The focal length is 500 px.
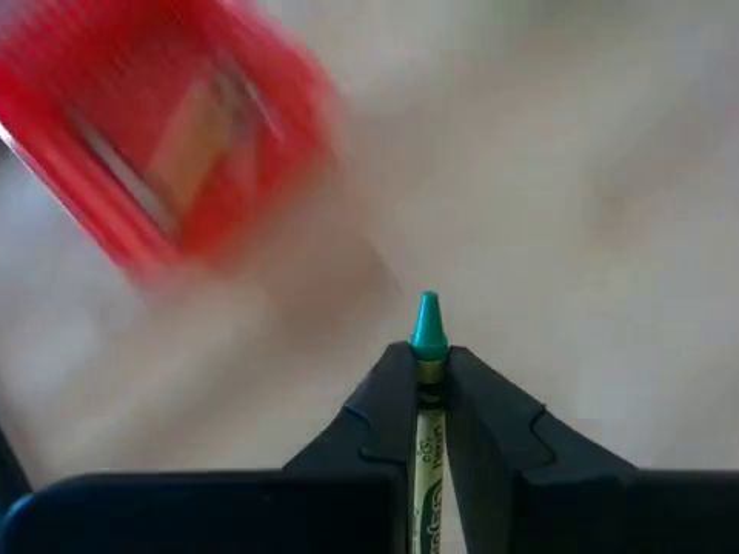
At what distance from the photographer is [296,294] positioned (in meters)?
0.243

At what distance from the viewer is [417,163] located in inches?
9.59

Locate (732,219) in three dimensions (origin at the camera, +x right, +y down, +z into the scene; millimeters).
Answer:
(161, -26, 214)

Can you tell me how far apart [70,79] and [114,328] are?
0.129 m

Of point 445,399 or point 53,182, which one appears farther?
point 53,182

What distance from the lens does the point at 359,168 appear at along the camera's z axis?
249 mm

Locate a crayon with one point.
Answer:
[427,385]

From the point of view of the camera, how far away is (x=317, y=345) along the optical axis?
0.779 feet

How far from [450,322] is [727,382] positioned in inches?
4.67

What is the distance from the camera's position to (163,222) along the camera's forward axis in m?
0.230

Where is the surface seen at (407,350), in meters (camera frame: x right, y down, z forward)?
(0.008, 0.015, 0.102)

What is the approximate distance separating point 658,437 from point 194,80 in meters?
0.269

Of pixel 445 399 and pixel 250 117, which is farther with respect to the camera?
pixel 250 117

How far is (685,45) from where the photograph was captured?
23.1 centimetres

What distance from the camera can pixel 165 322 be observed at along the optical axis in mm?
253

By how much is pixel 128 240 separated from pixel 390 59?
0.507ft

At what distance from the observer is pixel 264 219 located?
25.4 centimetres
